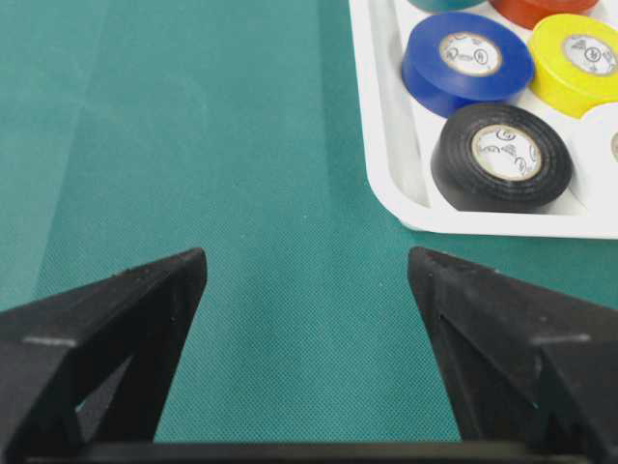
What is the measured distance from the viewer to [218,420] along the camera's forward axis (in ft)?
0.844

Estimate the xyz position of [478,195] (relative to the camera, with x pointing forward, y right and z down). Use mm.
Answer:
(307, 85, -22)

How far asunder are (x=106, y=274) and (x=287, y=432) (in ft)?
0.358

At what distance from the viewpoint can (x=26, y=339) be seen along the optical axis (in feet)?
0.292

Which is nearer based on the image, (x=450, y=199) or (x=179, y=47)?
(x=450, y=199)

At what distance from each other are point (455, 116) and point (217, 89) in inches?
5.25

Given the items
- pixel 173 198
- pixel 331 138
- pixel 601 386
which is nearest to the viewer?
pixel 601 386

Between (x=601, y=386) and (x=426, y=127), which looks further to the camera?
(x=426, y=127)

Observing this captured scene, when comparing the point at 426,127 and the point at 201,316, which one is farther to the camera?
the point at 426,127

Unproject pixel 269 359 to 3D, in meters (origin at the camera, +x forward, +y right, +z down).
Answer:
(0.274, -0.015, 0.052)

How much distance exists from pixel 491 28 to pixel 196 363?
0.860 ft

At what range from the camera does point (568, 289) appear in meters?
0.311

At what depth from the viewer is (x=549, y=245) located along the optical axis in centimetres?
32.5

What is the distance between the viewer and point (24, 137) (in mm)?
324

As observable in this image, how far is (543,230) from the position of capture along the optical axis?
283 millimetres

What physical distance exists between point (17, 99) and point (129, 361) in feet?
0.865

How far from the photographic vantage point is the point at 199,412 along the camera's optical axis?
0.258m

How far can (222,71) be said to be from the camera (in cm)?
36.6

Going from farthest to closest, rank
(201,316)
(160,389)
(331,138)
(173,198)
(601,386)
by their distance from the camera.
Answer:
(331,138)
(173,198)
(201,316)
(160,389)
(601,386)

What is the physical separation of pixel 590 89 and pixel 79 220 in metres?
0.287

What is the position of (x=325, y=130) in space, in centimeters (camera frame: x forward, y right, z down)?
(35.1, 1.2, -6.2)

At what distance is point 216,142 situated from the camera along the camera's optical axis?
0.337 m

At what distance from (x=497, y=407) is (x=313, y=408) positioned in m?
0.155
